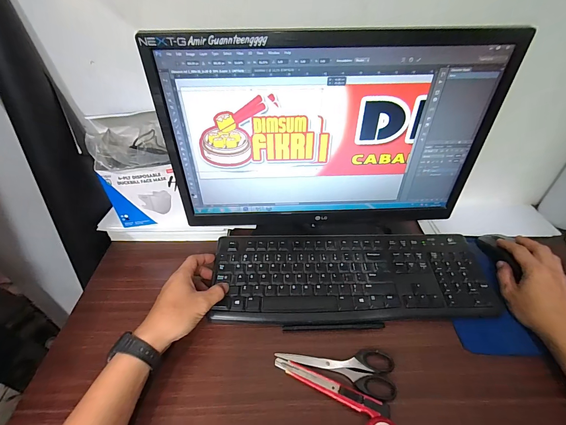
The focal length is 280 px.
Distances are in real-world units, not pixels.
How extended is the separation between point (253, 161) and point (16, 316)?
102.5 cm

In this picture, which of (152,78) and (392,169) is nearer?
(152,78)

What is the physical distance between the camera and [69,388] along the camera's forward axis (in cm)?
35.4

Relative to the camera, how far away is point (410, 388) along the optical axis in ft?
1.16

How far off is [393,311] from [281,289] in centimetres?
16.9

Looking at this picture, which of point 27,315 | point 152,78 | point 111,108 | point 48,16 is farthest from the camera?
point 27,315

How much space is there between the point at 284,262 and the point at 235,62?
0.30 meters

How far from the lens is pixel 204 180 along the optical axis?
41.6 cm

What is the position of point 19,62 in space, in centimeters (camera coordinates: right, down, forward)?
(-36.2, -20.5, 38.2)

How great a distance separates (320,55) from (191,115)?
6.73 inches

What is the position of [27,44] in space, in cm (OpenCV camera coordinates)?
(-35.4, -23.3, 38.5)

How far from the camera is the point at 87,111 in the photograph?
450mm

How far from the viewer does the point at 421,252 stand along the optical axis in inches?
18.67

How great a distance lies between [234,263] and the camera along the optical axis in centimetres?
46.3

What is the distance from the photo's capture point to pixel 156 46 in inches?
11.93

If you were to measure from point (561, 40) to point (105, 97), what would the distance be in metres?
0.72

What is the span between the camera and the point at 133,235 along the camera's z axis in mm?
531

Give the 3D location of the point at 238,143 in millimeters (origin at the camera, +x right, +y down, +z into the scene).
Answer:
(-61, -93, 378)

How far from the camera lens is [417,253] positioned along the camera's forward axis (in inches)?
18.62

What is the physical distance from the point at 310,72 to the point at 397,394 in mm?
407

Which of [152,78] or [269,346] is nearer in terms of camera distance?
[152,78]

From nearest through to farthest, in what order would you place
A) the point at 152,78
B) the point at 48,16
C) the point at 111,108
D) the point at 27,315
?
the point at 152,78 → the point at 48,16 → the point at 111,108 → the point at 27,315

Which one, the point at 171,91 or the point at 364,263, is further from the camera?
the point at 364,263
